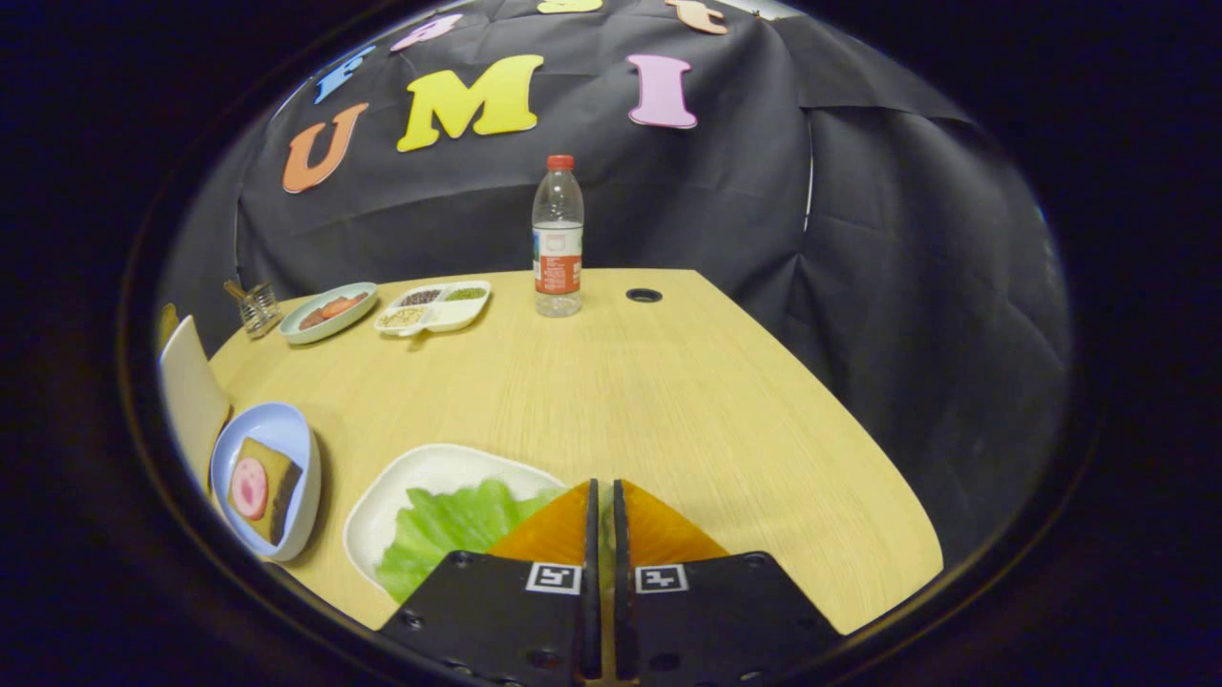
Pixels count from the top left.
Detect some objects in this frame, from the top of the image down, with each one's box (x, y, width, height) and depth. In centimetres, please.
1. clear plastic bottle: [533, 155, 51, 162]; 32.7 cm
2. white divided dish: [374, 281, 118, 55]; 36.8 cm

